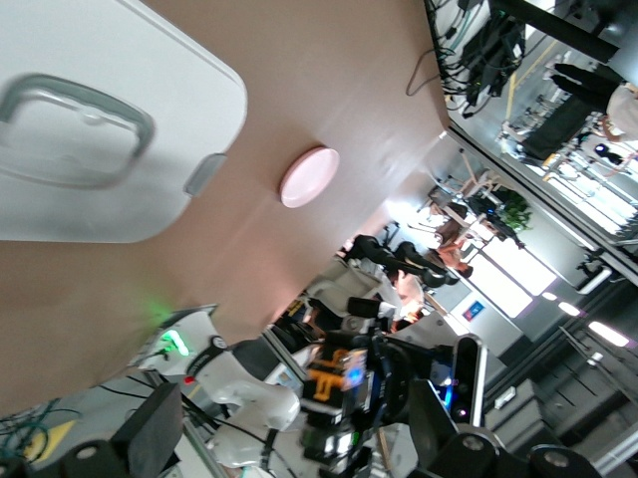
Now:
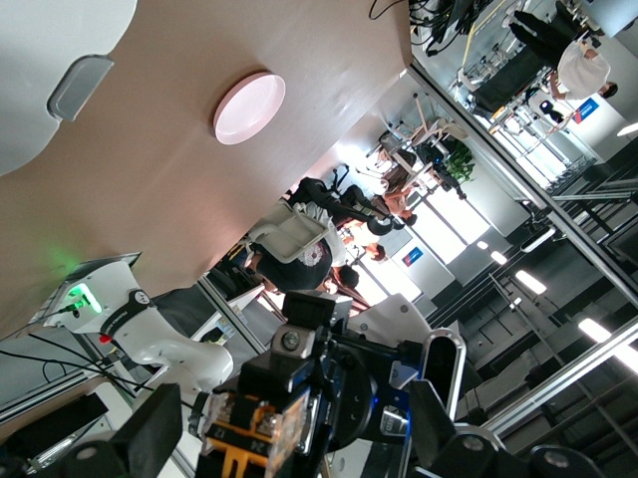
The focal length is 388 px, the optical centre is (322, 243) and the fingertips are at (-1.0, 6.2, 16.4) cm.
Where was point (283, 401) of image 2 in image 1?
[350, 348]
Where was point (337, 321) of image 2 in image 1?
[383, 316]
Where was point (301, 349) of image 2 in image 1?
[359, 328]
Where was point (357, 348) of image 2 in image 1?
[402, 346]
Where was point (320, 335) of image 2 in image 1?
[372, 323]
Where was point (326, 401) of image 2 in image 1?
[379, 378]
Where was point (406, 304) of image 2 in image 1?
[441, 319]
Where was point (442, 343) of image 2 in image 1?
[466, 343]
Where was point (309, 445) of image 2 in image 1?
[368, 406]
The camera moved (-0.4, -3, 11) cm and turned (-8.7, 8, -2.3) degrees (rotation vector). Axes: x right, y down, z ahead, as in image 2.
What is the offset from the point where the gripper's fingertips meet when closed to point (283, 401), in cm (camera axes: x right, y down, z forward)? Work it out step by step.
Same point in image 1: (350, 348)
Lens distortion: small
With the camera's turn undone = (350, 348) rotated by (8.7, -8, 2.3) degrees = (293, 287)
Parallax in y = 287 - 401 = -114 px
Pixels from centre = 287 - 243 = 44 px
Depth = (focal length * move down - pixels from centre * move ahead) / parallax = (388 * (-3) - 44 * 11) / (-114) = (-1164 - 484) / (-114) = -1648 / (-114) = 14.5 cm
Right of the camera = (x - centre x) * depth / focal length = (283 - 322) * 14.5 / 388 = -1.5 cm
Down from the camera = (y - centre y) * depth / focal length = (401 - 243) * 14.5 / 388 = 5.9 cm
Offset = (right, down, depth) - fingertips = (-1.5, 5.9, 14.5) - (-1.0, 6.2, 16.4) = (-0.5, -0.3, -1.9) cm
Between the fingers? yes
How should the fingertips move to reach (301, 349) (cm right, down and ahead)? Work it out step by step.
Same point in image 1: (359, 328)
Lens distortion: small
With the camera's turn undone = (359, 328) rotated by (8.7, -8, 2.3) degrees = (302, 268)
Parallax in y = 268 - 349 = -81 px
Pixels from centre = 268 - 243 = 25 px
Depth = (focal length * move down - pixels from centre * move ahead) / parallax = (388 * (-3) - 25 * 11) / (-81) = (-1164 - 275) / (-81) = -1439 / (-81) = 17.8 cm
Right of the camera = (x - centre x) * depth / focal length = (301 - 322) * 17.8 / 388 = -1.0 cm
Down from the camera = (y - centre y) * depth / focal length = (349 - 243) * 17.8 / 388 = 4.9 cm
Offset = (right, down, depth) - fingertips = (-1.0, 4.9, 17.8) - (-1.0, 6.2, 16.4) = (0.0, -1.3, 1.4) cm
Between the fingers? maybe
